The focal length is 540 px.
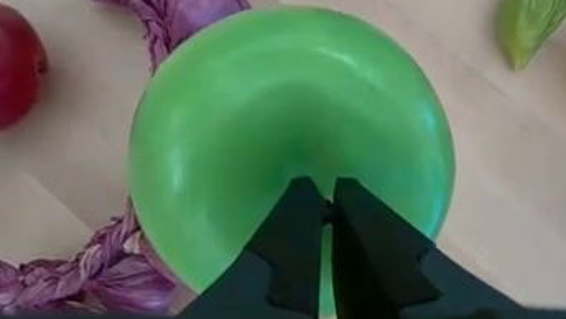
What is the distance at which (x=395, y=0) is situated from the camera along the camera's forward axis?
336mm

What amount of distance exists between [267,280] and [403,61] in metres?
0.072

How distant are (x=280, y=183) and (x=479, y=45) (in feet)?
0.870

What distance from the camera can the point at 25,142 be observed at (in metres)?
0.330

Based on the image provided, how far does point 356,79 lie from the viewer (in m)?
0.113

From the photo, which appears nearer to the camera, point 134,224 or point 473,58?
point 134,224

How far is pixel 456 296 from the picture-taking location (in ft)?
0.207

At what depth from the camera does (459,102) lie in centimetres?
33.1

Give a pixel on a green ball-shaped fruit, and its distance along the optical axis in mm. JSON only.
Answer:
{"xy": [290, 150], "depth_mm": 113}

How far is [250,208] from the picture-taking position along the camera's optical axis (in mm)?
112

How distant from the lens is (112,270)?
0.273 meters

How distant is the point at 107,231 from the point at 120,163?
70 mm

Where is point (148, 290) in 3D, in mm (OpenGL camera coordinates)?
(-70, -68, -278)

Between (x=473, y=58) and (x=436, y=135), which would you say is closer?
(x=436, y=135)

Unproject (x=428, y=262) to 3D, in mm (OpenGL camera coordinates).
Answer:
(19, -14, -72)

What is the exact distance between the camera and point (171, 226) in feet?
0.373

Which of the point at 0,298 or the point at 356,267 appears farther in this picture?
the point at 0,298

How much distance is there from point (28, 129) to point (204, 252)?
26.5 centimetres
